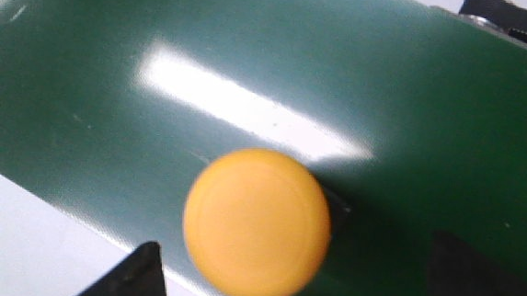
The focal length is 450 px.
The gap between the jaw tips and the yellow button is about 2 centimetres.
